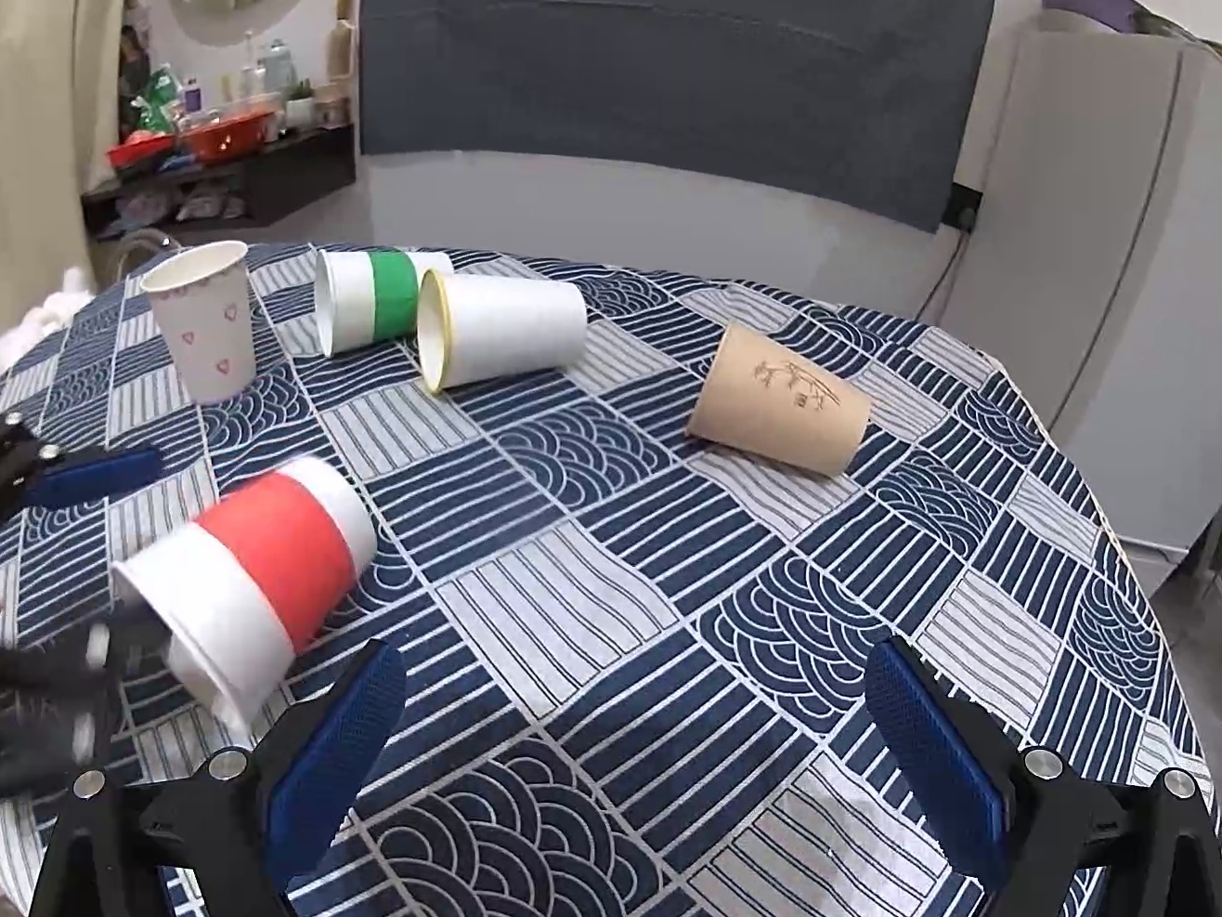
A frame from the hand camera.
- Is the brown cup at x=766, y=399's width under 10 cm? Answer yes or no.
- Yes
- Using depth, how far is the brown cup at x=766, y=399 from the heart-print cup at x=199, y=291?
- Close to 32 cm.
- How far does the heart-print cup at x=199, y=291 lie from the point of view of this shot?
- 24 cm, roughly.
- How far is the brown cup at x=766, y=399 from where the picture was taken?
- About 27 cm from the camera.
